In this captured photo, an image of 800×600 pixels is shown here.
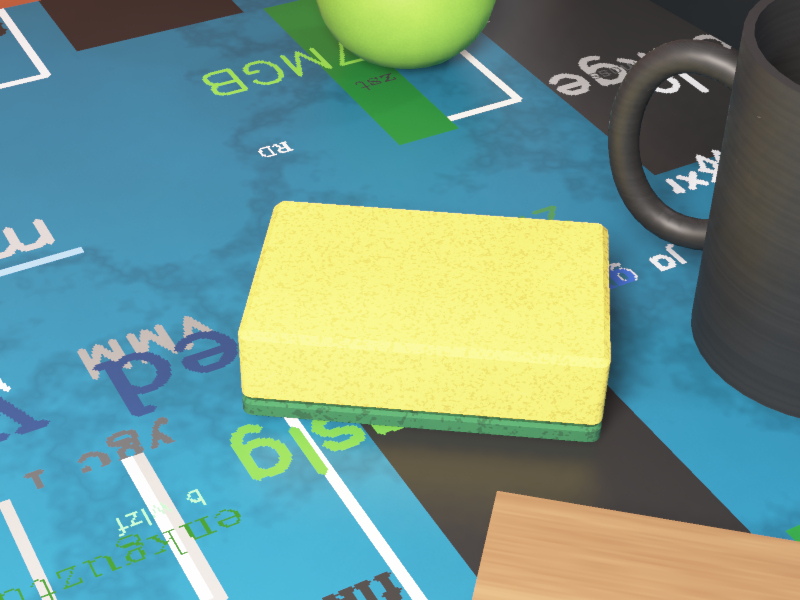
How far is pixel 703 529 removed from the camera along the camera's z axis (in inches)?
14.26

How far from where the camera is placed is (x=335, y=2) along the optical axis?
1.853 ft

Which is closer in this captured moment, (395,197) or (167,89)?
(395,197)

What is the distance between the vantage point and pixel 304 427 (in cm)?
43.3

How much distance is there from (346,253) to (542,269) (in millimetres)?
59

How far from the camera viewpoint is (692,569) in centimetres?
35.2

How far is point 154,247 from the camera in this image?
500 mm

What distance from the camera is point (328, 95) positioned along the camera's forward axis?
1.901 ft

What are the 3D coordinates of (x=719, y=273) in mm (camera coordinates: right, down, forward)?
(95, -8, 439)

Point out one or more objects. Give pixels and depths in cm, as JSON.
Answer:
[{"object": "mug", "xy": [745, 204], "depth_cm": 41.7}]

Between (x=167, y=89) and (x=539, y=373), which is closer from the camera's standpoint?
(x=539, y=373)

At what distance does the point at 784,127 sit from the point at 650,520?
112mm

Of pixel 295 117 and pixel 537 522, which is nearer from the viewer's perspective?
pixel 537 522

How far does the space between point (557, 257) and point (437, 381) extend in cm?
5.8

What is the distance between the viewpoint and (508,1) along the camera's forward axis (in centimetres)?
64.4

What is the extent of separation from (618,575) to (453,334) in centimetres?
9.5

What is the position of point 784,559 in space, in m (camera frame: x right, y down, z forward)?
(0.092, 0.062, 0.355)

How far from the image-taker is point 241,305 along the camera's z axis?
476 mm
